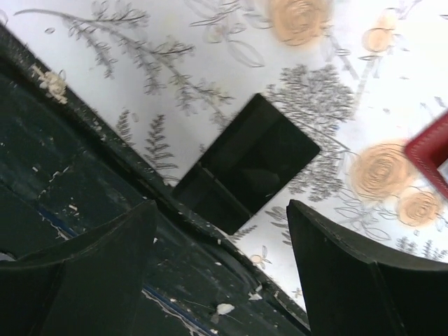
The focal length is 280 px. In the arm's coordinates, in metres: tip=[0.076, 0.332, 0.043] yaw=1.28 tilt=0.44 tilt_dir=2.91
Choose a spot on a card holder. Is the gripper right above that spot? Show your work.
Card holder: pixel (427, 150)
Going straight down, the gripper lands at: (223, 183)
Error right in the image: about 0.120 m
Error up in the image: about 0.024 m
Image right, in the arm's axes = (cos(yaw), sin(yaw)) = (cos(1.28), sin(1.28)) = (0.287, 0.958)
Image up, in the arm's axes = (-sin(yaw), cos(yaw)) = (-0.958, 0.287)
Move = error right * image right + error up * image up = 0.120 * (0.287, 0.958) + 0.024 * (-0.958, 0.287) = (0.011, 0.122) m
Goal = tip + move = (0.076, 0.332) + (0.011, 0.122) = (0.087, 0.454) m
Length of the move = sqrt(0.011^2 + 0.122^2) = 0.122 m
Lined up (within 0.02 m)? 0.122 >= 0.02, so no
